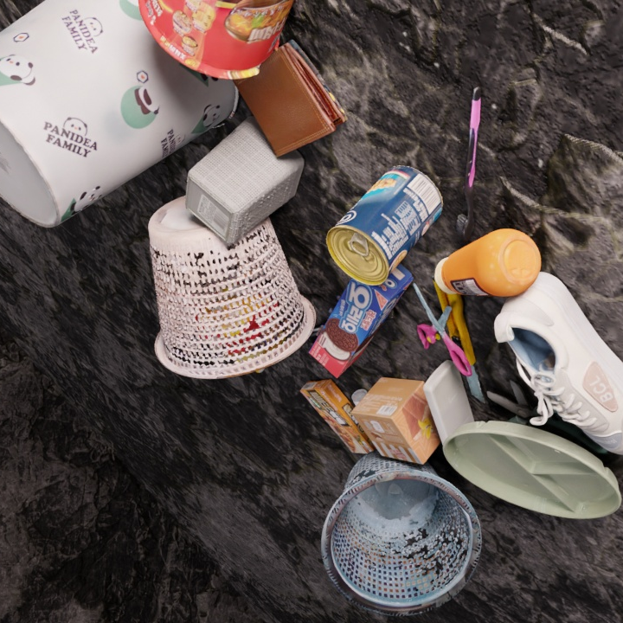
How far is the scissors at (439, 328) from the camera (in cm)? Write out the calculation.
Edges: (412, 283), (471, 375)
True size across the view ≈ 13.3 cm
Size in pixels = √((471 − 412)² + (375 − 283)²) = 109 px
Focal length ≈ 790 px
Distance from the camera = focal length × true size ÷ size in pixels = 790 × 13.3 ÷ 109 = 96.4 cm
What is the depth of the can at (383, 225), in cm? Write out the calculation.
Edges: (430, 179), (342, 271)
True size across the view ≈ 13.1 cm
Size in pixels = √((430 − 342)² + (271 − 179)²) = 127 px
Distance from the camera = focal length × true size ÷ size in pixels = 790 × 13.1 ÷ 127 = 81.5 cm
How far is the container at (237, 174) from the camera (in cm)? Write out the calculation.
Edges: (213, 232), (299, 154)
True size across the view ≈ 13.7 cm
Size in pixels = √((299 − 213)² + (232 − 154)²) = 116 px
Distance from the camera = focal length × true size ÷ size in pixels = 790 × 13.7 ÷ 116 = 93.3 cm
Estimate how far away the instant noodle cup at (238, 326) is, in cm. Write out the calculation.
Edges: (181, 334), (297, 334)
True size across the view ≈ 18.2 cm
Size in pixels = 297 − 181 = 116 px
Distance from the camera = focal length × true size ÷ size in pixels = 790 × 18.2 ÷ 116 = 123.9 cm
